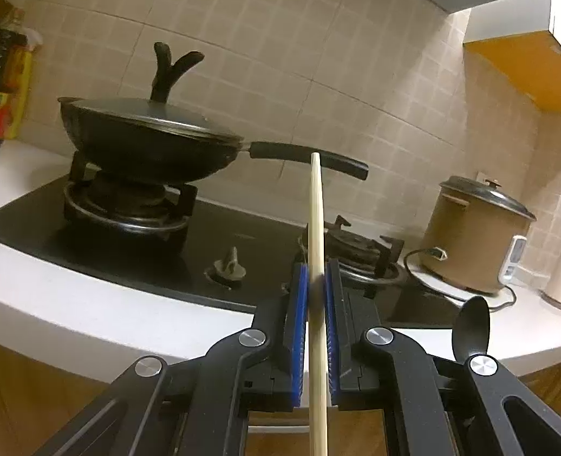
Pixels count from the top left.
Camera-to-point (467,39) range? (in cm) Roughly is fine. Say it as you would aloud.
Eighty-one centimetres.
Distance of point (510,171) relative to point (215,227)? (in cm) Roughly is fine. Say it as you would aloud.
One hundred ten centimetres.
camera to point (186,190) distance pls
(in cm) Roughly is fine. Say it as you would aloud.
Fifty-three centimetres.
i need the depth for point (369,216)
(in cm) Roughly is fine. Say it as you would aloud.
Ninety-three centimetres.
